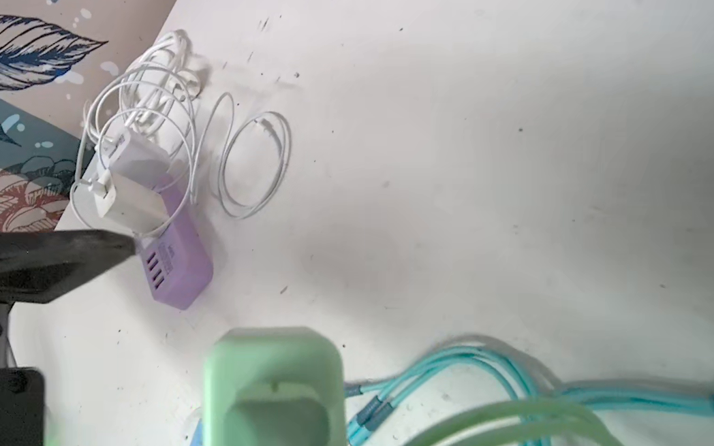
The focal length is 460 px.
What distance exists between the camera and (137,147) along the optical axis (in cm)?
40.2

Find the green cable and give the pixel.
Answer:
(508, 428)

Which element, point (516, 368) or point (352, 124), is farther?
point (352, 124)

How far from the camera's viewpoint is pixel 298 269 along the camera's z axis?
347 millimetres

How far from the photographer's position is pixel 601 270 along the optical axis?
0.827 feet

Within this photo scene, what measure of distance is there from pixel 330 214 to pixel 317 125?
83 millimetres

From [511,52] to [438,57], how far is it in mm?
50

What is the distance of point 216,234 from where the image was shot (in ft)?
1.345

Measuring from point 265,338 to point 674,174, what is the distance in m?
0.240

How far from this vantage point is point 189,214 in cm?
43.8

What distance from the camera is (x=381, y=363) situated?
0.290 meters

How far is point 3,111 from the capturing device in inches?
21.89

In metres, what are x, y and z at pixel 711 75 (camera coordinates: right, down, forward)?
(0.169, -0.068, 0.258)

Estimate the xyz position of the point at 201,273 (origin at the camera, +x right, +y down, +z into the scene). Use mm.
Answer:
(-137, 41, 384)

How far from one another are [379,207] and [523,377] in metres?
0.135

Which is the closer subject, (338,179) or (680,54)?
(680,54)

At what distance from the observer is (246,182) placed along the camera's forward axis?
1.347 feet

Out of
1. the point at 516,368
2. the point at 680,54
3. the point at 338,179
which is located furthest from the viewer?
the point at 338,179
